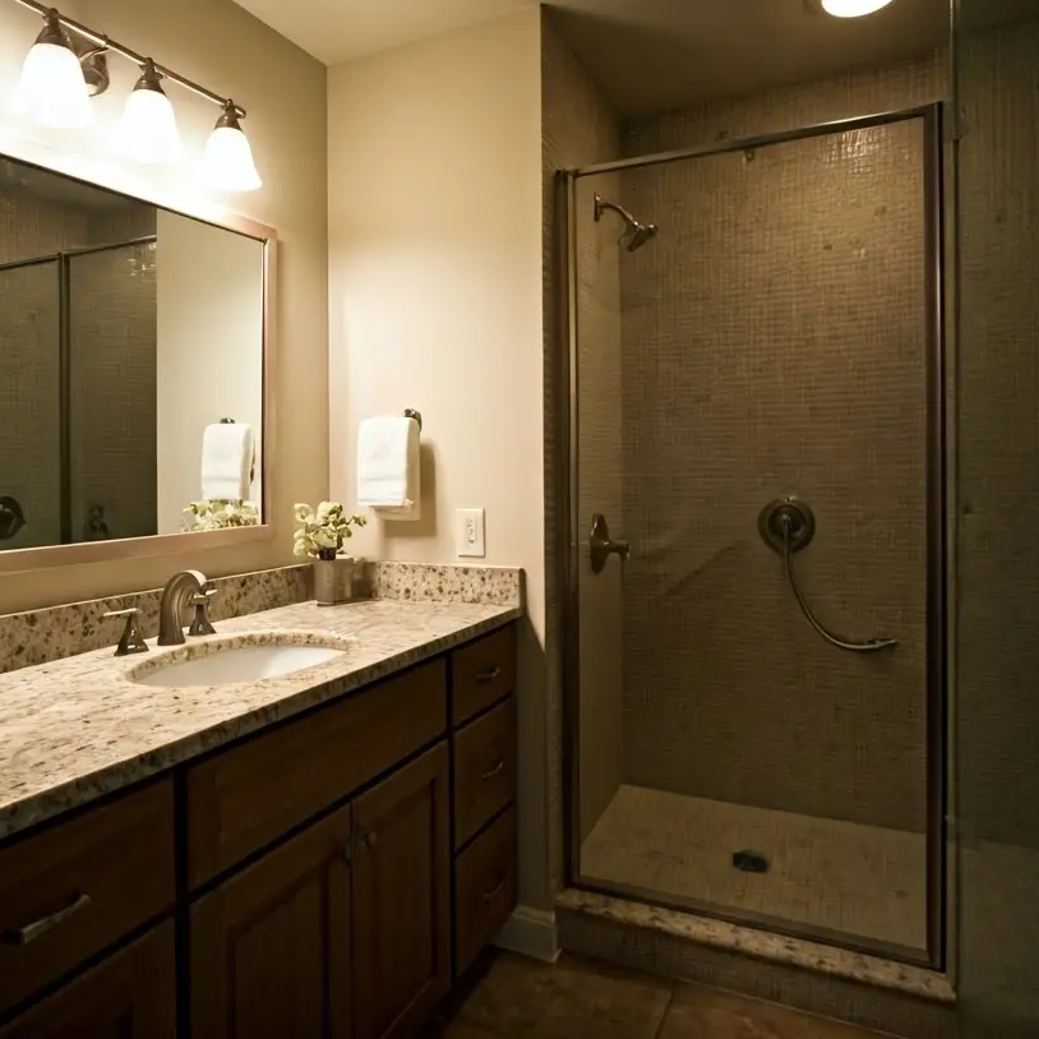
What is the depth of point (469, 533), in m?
2.00
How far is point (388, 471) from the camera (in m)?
1.99
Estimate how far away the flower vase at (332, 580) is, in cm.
197.9
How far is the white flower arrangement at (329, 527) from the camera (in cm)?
199.1
